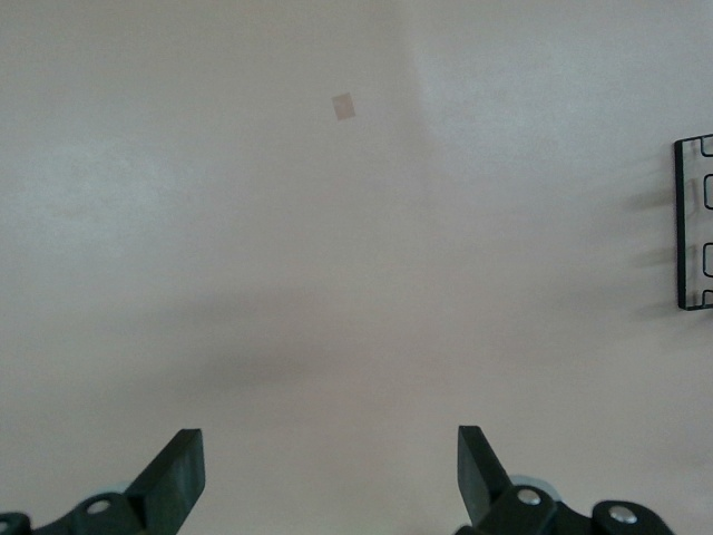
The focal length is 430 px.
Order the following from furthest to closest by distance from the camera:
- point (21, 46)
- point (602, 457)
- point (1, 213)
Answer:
point (602, 457) → point (1, 213) → point (21, 46)

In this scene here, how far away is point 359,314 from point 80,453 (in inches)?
18.34

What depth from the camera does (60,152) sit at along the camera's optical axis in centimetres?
55.9

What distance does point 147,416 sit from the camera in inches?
24.53

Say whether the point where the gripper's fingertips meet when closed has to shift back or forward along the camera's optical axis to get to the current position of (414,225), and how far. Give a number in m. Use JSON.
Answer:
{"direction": "forward", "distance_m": 0.405}

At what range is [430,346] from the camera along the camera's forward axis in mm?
597

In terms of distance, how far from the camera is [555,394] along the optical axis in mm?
607

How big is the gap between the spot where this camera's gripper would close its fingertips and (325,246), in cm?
42.4

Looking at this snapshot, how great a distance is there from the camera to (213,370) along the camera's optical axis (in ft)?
2.00

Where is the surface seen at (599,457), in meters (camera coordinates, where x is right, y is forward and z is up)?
(0.349, 0.623, -0.269)

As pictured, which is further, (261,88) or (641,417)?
(641,417)

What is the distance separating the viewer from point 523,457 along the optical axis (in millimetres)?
624

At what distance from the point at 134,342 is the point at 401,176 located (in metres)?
0.43

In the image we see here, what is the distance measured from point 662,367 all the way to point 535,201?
0.981 ft

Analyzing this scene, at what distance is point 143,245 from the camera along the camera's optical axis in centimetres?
58.0

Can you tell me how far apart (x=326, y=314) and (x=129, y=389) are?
0.31 m

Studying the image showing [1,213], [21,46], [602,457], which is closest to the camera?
[21,46]

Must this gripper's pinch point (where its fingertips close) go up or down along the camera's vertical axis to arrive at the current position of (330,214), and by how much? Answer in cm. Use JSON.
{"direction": "up", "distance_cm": 13.8}

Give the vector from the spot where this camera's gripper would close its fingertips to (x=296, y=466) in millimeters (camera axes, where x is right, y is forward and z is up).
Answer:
(-83, 469, -224)

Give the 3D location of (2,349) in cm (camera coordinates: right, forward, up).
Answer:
(-50.8, 60.8, -10.9)

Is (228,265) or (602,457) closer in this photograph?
(228,265)

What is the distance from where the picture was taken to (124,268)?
1.920 ft

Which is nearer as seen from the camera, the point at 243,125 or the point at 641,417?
the point at 243,125

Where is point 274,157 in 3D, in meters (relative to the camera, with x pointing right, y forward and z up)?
(-0.110, 0.557, 0.148)

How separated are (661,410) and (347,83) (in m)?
0.62

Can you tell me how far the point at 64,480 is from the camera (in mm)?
643

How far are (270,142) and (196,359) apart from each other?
1.038 feet
